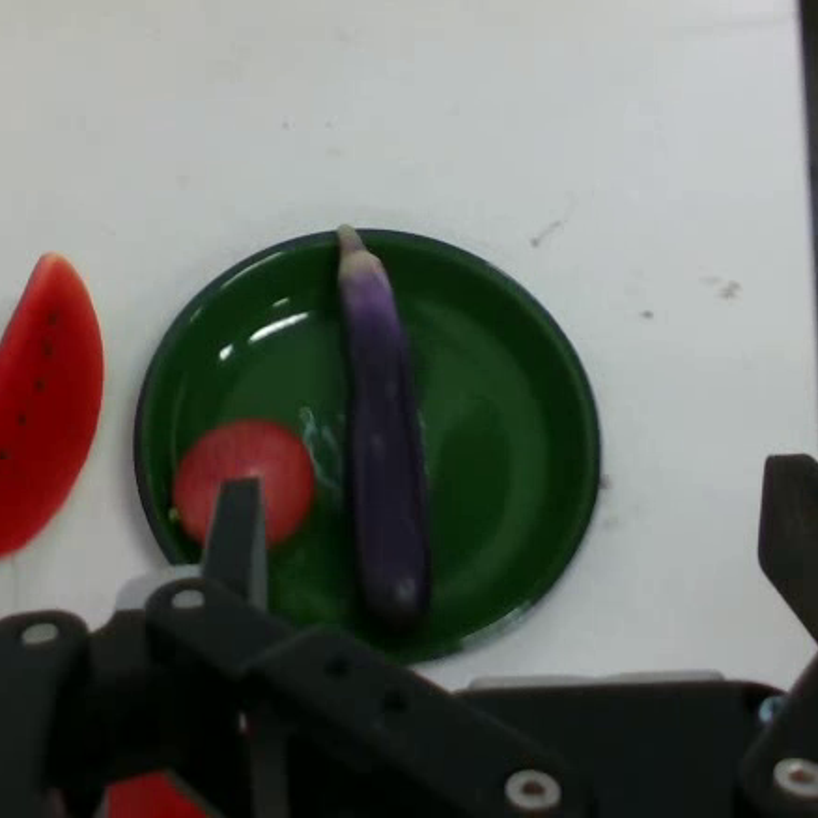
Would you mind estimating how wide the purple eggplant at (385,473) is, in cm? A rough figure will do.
3 cm
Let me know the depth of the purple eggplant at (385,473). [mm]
504 mm
